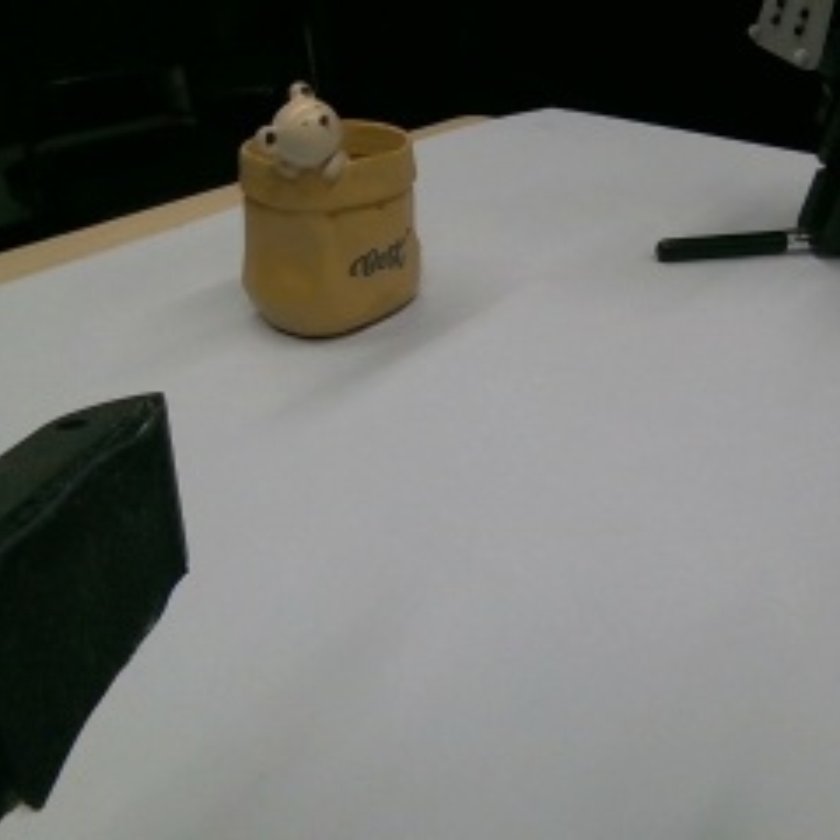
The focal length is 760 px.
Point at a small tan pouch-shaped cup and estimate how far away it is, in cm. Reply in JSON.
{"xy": [330, 278], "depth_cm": 32.8}
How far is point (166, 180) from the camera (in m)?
1.215
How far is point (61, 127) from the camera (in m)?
1.451
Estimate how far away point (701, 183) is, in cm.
54.2
